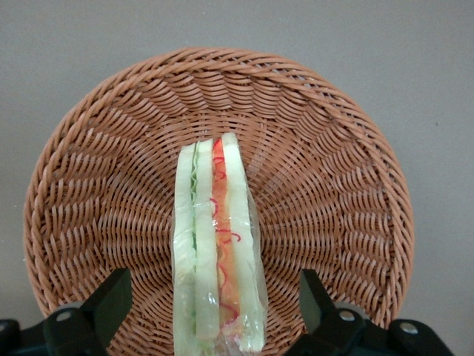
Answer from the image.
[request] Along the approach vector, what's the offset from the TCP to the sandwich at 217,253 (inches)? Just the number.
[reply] 0.2
